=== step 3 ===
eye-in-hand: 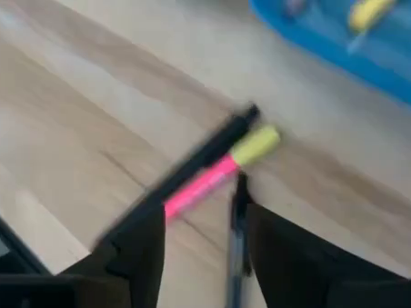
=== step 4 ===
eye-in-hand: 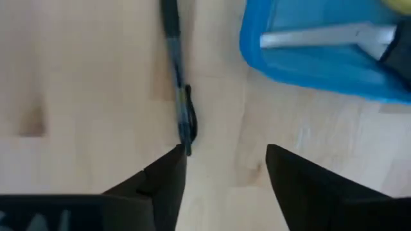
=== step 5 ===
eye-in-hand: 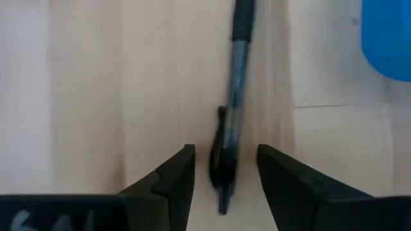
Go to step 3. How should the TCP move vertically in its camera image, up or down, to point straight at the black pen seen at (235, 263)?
Down in the wrist-cam view.
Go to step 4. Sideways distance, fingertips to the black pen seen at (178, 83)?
Maybe 3.1 centimeters left.
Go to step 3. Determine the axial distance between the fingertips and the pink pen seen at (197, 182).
Roughly 5.4 centimeters ahead of the tips.
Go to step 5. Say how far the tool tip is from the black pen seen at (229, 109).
Looks like 2.3 centimeters.
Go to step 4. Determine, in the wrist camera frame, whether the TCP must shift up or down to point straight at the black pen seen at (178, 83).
It has to go up to point at the black pen seen at (178, 83).
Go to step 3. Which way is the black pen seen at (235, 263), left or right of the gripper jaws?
Right for the black pen seen at (235, 263).
